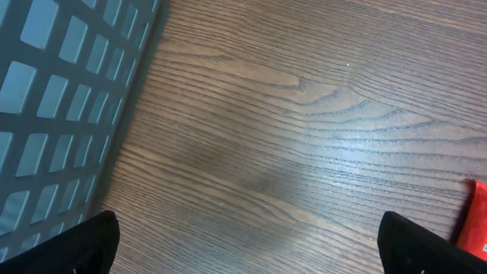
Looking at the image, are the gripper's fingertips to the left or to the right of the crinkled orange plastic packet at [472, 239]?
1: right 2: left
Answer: 2: left
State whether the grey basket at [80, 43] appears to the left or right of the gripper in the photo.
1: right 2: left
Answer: 2: left
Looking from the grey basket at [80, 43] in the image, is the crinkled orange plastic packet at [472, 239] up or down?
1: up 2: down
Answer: 2: down
